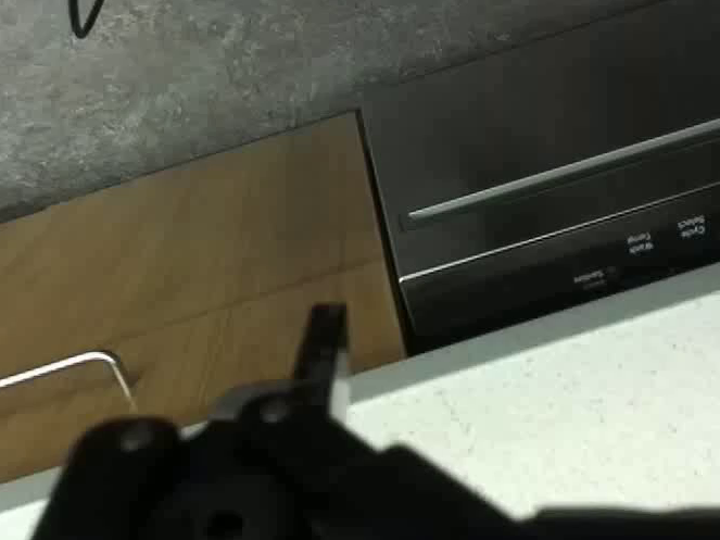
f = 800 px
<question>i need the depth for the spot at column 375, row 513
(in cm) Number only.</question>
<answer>8.9</answer>
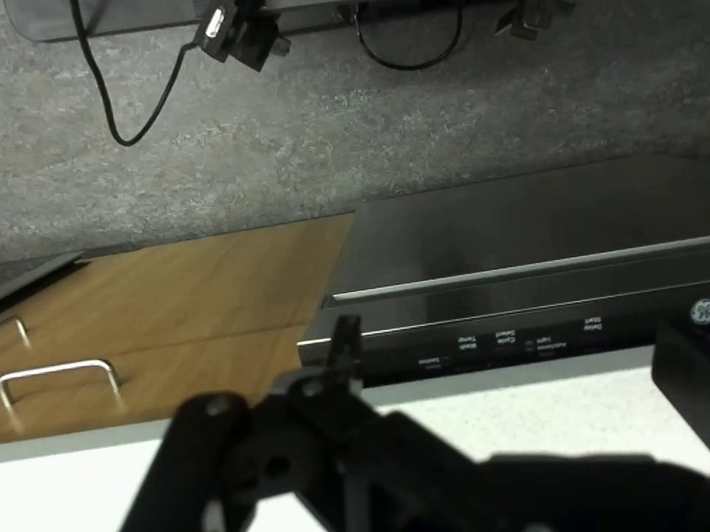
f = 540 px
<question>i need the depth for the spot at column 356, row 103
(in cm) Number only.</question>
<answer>120.8</answer>
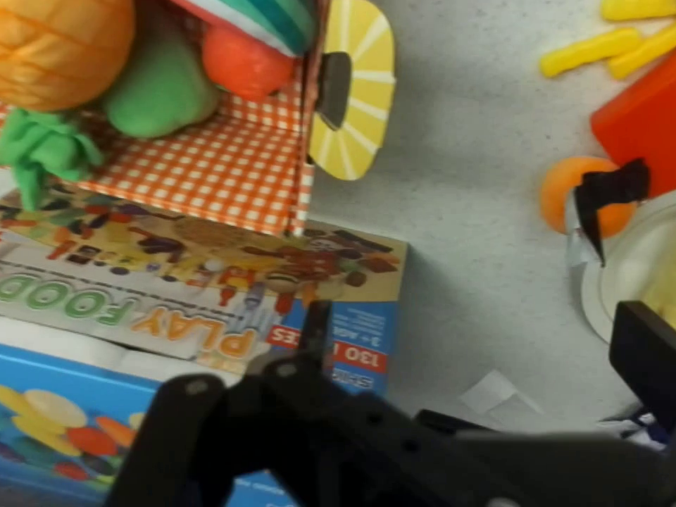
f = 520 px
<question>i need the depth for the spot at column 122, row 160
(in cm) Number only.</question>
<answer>30.6</answer>
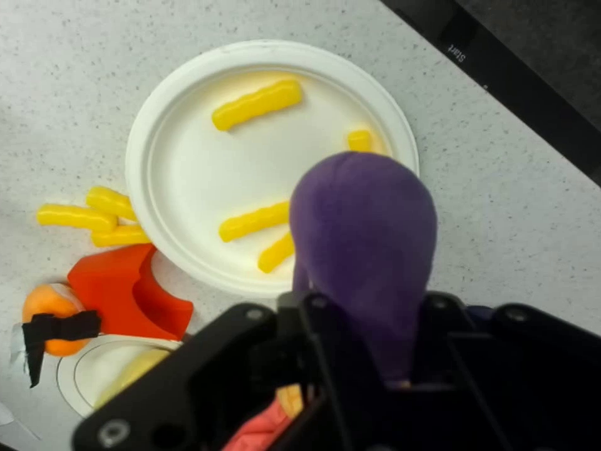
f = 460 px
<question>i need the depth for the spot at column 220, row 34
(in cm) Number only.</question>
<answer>24.4</answer>
